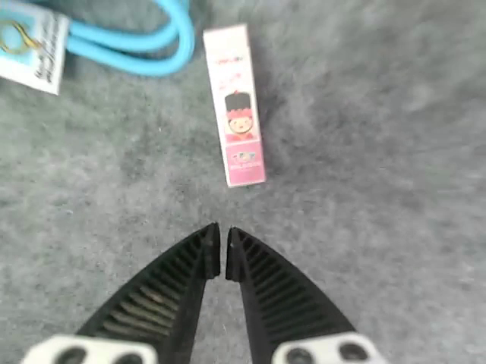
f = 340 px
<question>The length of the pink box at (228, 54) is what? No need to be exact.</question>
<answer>2 inches</answer>
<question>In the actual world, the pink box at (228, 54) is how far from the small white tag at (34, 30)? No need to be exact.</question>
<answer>3 inches</answer>
